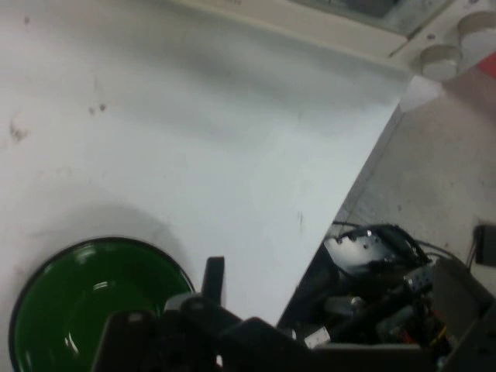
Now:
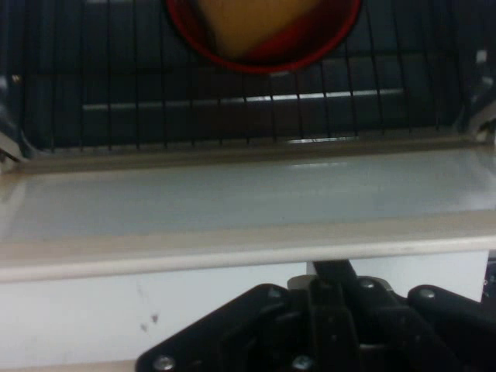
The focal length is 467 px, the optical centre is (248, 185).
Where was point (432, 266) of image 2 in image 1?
[329, 140]
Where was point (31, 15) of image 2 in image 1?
out of view
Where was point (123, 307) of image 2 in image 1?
[78, 88]
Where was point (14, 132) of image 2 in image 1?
out of view
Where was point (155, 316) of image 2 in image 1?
[103, 104]
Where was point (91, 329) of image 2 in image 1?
[46, 96]
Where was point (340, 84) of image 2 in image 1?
out of view
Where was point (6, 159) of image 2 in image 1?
out of view
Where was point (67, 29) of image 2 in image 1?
out of view
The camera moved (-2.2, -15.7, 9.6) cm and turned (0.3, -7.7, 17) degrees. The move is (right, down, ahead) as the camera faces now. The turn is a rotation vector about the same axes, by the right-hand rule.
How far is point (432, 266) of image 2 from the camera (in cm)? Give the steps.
In image 1: (329, 140)
Lens distortion: small
Corrected for the turn = (329, 140) rotated by (-0.3, 7.7, -17) degrees = (377, 109)
Shift in y = 109 - 266 = -157 px
Pixels from centre = 109 - 185 = -76 px
Depth = (focal length * move down - pixels from centre * move ahead) / shift = (467 * (-15.7) - (-76) * 9.6) / (-157) = (-7331.9 - (-729.6)) / (-157) = -6602.3 / (-157) = 42.1 cm
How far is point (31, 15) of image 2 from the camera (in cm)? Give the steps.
In image 1: out of view, so can't triangulate
Estimated depth: about 42.6 cm
